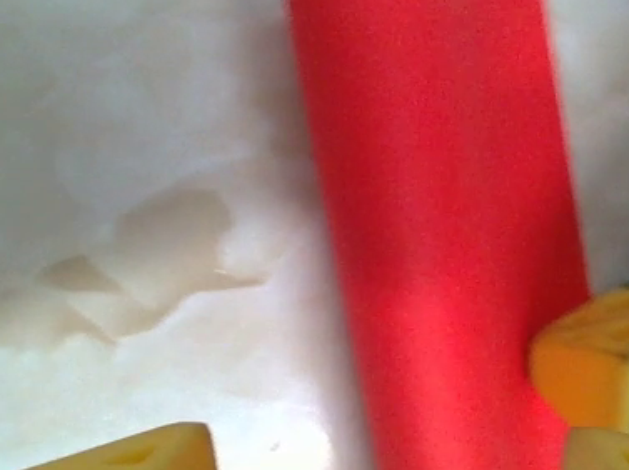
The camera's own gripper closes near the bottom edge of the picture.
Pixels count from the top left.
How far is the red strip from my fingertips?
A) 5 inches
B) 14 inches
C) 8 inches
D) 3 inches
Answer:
D
